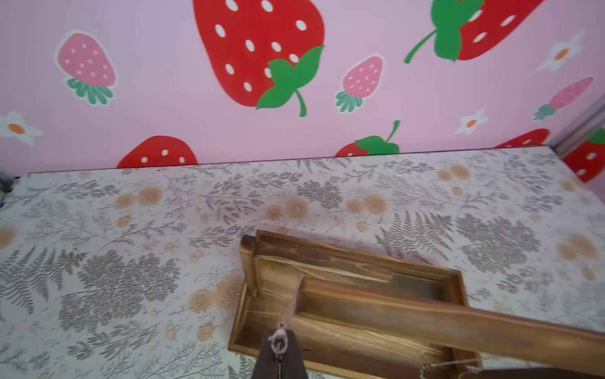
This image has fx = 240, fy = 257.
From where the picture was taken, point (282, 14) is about 32.8 centimeters away.
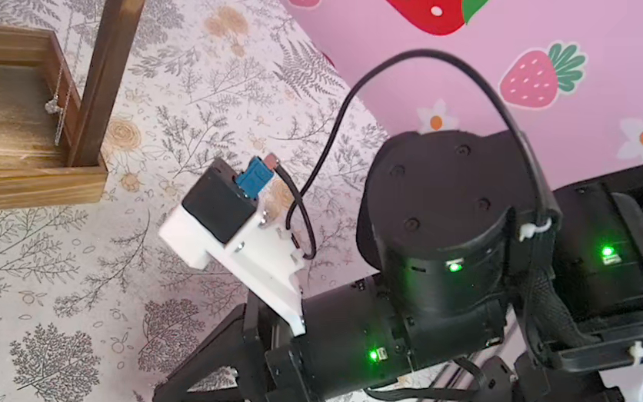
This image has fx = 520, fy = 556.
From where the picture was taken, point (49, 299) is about 35.8 centimeters away.
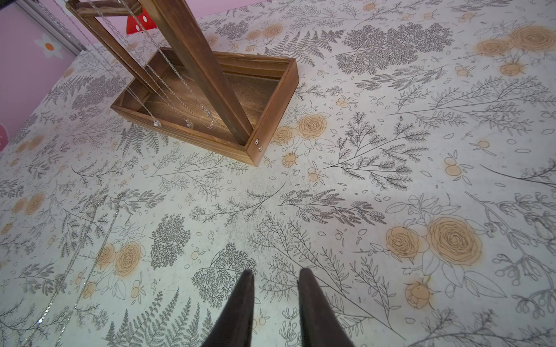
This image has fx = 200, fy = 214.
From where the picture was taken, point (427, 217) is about 19.3 centimeters away.
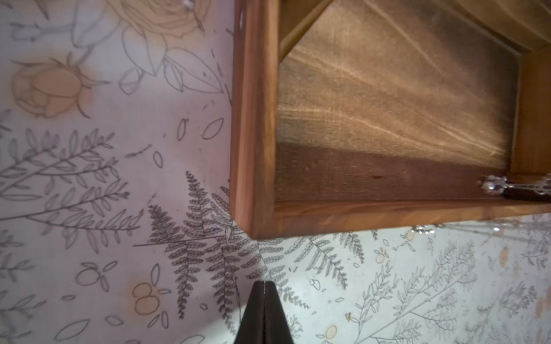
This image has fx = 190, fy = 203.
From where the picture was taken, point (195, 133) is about 8.8 centimeters away.
